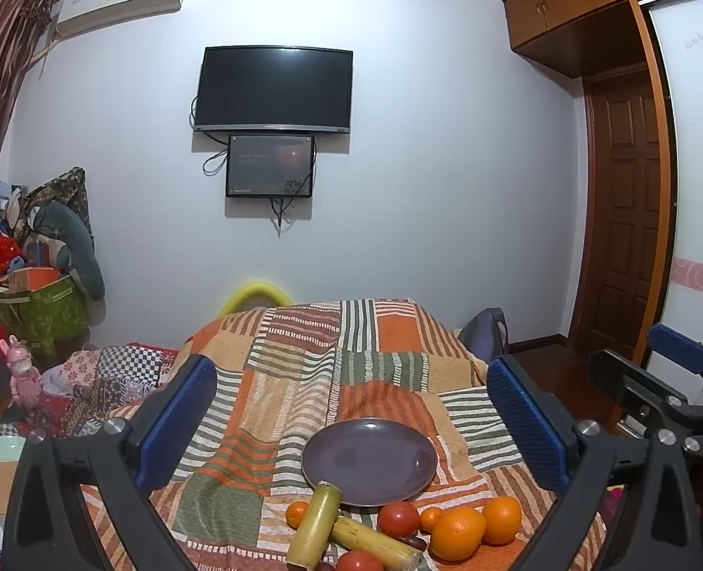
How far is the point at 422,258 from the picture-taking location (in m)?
1.683

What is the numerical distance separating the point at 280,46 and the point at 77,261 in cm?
140.9

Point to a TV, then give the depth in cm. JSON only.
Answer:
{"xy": [274, 90], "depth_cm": 124.5}

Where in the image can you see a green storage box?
[43, 315]

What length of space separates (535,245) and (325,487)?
2008 mm

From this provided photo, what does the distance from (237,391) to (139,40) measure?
177.1cm

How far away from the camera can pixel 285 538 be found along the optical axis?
283mm

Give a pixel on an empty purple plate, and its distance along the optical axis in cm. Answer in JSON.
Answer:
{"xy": [370, 461], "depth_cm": 43.1}

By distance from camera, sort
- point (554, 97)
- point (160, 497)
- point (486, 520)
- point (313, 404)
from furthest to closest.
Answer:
point (554, 97) > point (313, 404) > point (160, 497) > point (486, 520)

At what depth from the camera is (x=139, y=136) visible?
1204 millimetres

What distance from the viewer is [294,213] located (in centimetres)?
148.2

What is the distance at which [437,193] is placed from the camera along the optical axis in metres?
1.611

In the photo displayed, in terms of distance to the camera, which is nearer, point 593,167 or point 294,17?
point 294,17

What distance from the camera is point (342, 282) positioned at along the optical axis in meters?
1.619

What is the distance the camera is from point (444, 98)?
148.4 cm

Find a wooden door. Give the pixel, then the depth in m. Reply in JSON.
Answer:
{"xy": [627, 220], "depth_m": 1.468}

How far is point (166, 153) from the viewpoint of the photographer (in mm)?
1266

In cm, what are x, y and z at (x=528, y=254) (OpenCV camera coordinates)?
(113.3, -18.1, 185.2)

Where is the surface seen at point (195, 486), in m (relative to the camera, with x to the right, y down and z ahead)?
(-0.195, 0.259, 0.319)

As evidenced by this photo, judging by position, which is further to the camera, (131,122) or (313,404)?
(131,122)

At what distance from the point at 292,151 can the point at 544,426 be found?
144.3 centimetres

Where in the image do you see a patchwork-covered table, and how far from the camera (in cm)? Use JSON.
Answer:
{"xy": [299, 399], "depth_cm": 58.1}
